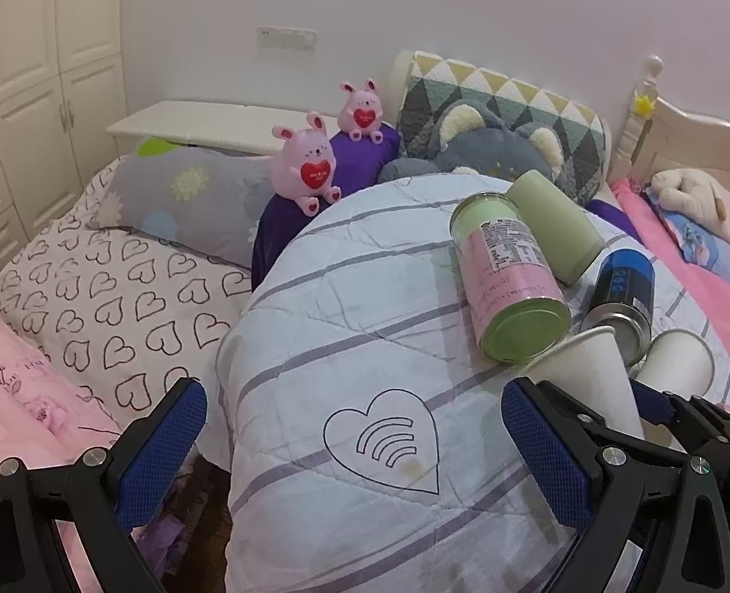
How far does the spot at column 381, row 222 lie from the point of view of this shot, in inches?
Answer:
~13.2 inches
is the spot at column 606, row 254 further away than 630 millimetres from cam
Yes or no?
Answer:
no
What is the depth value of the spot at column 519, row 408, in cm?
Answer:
~10.0 centimetres
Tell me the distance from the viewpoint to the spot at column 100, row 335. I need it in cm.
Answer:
~64.9 centimetres
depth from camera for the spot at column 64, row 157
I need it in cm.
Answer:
~110.8 centimetres
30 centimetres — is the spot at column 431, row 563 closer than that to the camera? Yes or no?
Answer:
yes
